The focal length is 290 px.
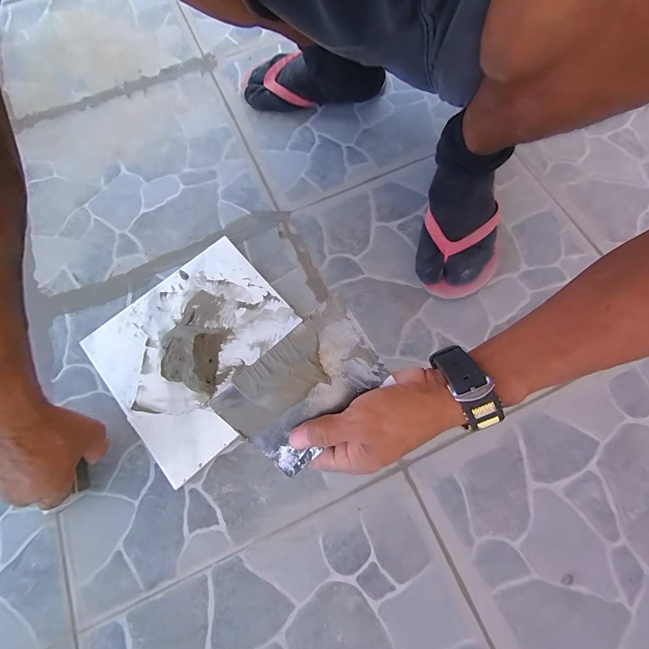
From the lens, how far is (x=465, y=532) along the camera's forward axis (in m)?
0.336

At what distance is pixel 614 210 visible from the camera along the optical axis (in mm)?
448

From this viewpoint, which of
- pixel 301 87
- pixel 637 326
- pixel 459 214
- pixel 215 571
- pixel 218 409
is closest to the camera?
pixel 637 326

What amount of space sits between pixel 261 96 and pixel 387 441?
59.8 cm

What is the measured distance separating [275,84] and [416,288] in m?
0.439

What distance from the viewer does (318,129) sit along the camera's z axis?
524 mm

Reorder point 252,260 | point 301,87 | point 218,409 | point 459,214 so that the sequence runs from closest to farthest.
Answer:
1. point 218,409
2. point 459,214
3. point 252,260
4. point 301,87

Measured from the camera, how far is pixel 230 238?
18.21 inches

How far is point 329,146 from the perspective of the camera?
0.517 meters

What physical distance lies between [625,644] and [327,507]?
12.92 inches

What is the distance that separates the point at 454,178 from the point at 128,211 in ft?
1.672

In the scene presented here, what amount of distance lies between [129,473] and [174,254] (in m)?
0.310

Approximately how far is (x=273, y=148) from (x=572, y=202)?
496 millimetres

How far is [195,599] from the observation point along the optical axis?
32.6cm

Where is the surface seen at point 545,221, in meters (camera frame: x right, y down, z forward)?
(0.339, -0.158, 0.451)

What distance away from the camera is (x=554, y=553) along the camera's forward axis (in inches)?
12.81

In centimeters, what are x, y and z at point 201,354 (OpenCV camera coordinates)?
(-16.2, 4.0, 38.6)

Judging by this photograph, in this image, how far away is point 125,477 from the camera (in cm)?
36.6

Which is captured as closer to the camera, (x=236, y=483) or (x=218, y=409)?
(x=218, y=409)

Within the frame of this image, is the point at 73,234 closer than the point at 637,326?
No

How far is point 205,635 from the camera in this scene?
31.6cm

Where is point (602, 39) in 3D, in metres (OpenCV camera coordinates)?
(0.129, -0.132, 0.136)

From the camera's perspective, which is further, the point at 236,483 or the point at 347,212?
the point at 347,212
